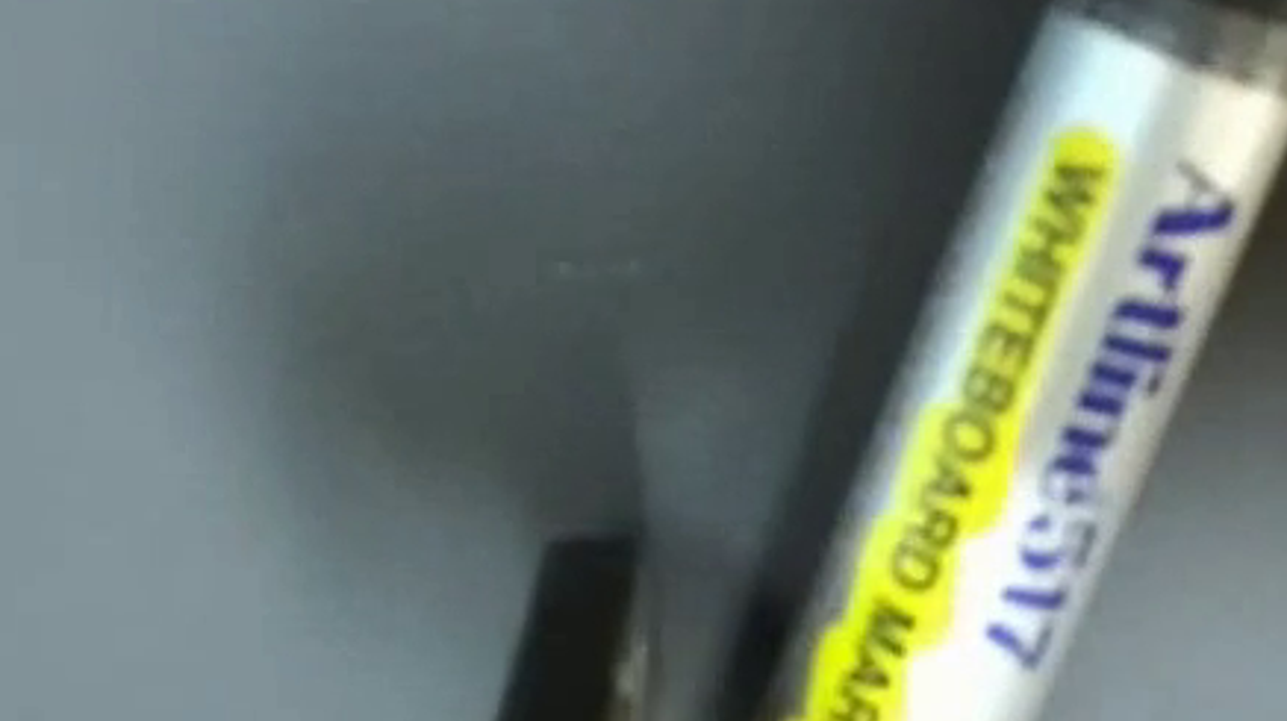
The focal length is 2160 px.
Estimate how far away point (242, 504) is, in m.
0.168
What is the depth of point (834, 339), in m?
0.161
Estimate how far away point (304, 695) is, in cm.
17.3
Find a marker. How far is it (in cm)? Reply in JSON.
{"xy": [1111, 239], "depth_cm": 14.3}
